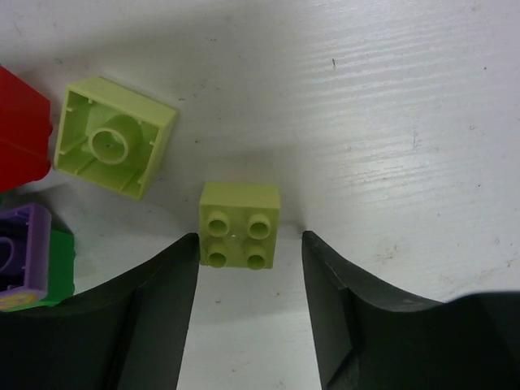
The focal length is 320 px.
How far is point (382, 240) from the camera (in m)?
0.157
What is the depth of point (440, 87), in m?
0.122
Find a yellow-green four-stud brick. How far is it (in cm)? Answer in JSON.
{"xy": [240, 223], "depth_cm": 13.1}
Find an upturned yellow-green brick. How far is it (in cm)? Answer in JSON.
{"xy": [116, 148], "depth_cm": 11.5}
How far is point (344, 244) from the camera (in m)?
0.158
